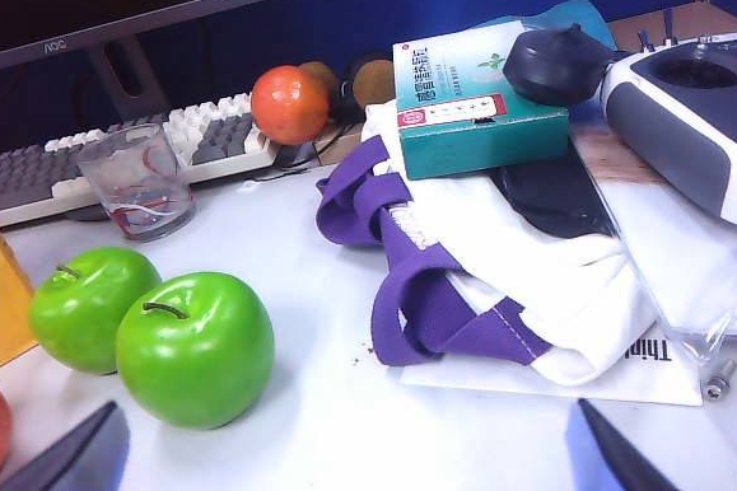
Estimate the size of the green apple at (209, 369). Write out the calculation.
Actual span: about 8.1 cm
Edges: (158, 288), (237, 414)
Apparent span = sqrt((237 - 158)^2 + (414 - 288)^2) = 149 px
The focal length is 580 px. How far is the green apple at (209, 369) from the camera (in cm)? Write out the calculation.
Depth = focal length * actual span / apparent span = 580 * 8.1 / 149 = 31.5 cm
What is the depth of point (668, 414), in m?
0.260
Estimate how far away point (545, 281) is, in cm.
28.8
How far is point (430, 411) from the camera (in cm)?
29.4
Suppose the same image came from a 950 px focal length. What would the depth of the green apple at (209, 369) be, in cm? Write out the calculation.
Depth = focal length * actual span / apparent span = 950 * 8.1 / 149 = 51.6 cm
